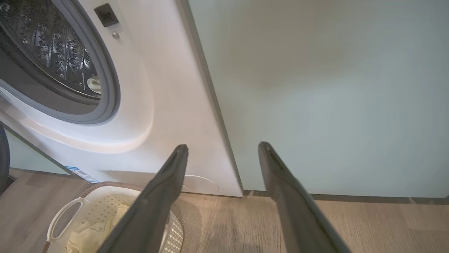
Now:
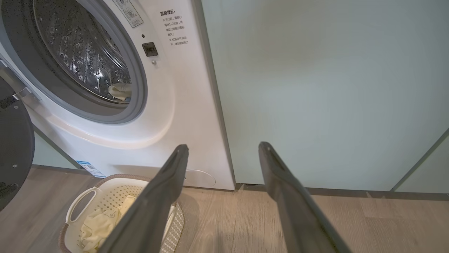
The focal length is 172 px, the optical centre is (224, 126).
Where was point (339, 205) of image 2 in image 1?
[374, 214]
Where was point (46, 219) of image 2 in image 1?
[41, 229]
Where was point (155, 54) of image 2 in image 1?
[115, 21]
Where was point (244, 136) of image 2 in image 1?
[250, 133]
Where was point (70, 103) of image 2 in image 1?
[39, 102]
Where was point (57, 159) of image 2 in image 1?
[47, 164]
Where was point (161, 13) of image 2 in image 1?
out of view
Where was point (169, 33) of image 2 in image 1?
out of view
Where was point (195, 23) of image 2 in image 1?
out of view
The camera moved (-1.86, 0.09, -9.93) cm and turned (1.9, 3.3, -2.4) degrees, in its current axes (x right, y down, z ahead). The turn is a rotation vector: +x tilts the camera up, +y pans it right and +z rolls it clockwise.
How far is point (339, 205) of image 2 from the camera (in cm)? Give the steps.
Same point in image 1: (374, 214)
Lens distortion: too large to triangulate
Depth: about 51.5 cm
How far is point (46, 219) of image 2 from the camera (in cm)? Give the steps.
Same point in image 1: (41, 229)
Lens distortion: too large to triangulate
Depth: about 62.2 cm
